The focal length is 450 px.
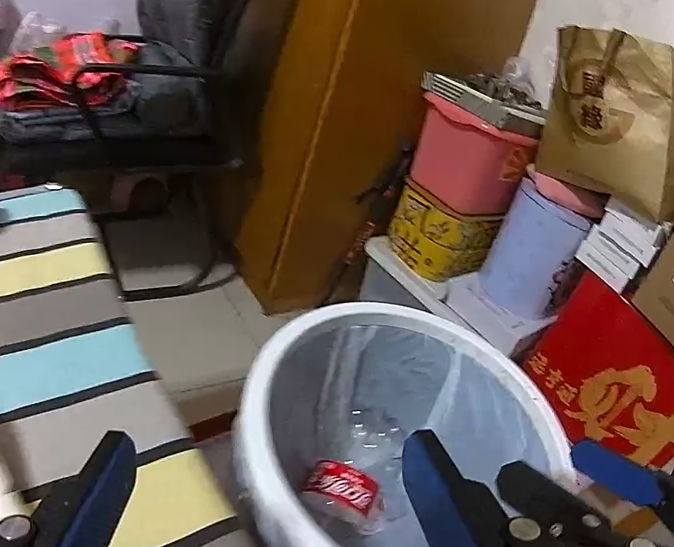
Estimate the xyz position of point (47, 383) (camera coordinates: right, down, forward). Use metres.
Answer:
(-0.162, 0.060, 0.209)

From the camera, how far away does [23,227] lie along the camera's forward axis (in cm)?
31.1

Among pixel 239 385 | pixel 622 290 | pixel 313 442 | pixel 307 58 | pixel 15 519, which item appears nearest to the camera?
pixel 15 519

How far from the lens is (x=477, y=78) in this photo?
2.940ft

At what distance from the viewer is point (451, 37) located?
841 millimetres

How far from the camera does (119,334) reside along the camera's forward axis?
0.259 m

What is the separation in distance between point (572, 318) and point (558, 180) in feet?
0.875

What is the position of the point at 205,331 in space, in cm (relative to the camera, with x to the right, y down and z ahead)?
(-29.2, 13.0, 96.9)

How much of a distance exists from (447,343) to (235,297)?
0.811 metres

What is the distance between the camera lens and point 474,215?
2.982 ft

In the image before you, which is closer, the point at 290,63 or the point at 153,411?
the point at 153,411

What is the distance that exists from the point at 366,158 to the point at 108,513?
0.914 meters

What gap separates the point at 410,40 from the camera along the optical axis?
79.5 cm

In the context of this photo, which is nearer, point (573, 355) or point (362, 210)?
point (573, 355)

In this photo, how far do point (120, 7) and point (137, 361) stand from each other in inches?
52.24

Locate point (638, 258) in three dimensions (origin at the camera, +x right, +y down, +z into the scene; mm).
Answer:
(543, -42, 672)

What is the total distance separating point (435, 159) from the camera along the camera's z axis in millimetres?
905

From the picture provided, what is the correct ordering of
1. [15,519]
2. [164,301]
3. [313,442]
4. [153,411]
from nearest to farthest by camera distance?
[15,519] → [153,411] → [313,442] → [164,301]

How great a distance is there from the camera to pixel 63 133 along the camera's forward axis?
0.662m

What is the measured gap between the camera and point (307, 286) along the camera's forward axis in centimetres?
108.7

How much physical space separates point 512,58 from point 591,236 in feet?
1.672

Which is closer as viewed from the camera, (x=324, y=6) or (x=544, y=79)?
(x=324, y=6)

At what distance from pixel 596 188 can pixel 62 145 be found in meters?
0.953
